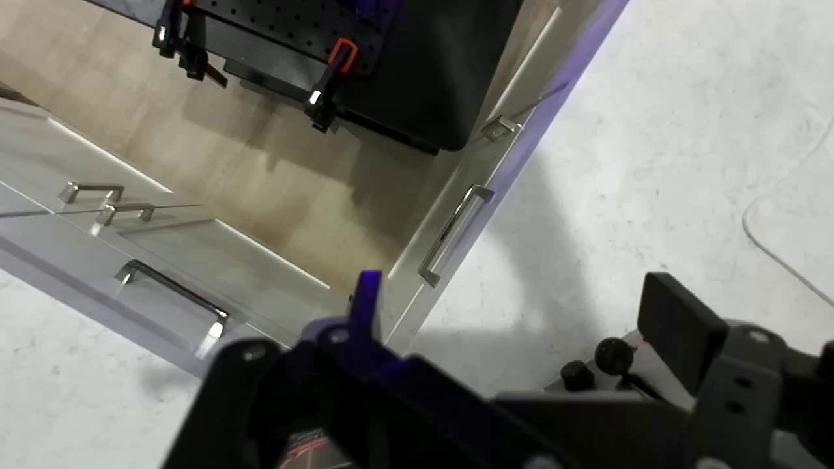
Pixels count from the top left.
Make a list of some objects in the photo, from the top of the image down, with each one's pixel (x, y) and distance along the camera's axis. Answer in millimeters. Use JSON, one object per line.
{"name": "black perforated platform", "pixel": [429, 83], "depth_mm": 664}
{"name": "white cabinet", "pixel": [42, 159], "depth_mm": 859}
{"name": "white cabinet", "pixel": [492, 159], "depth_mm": 802}
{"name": "white cabinet", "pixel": [72, 265], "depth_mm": 556}
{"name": "white cabinet", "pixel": [275, 294], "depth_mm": 932}

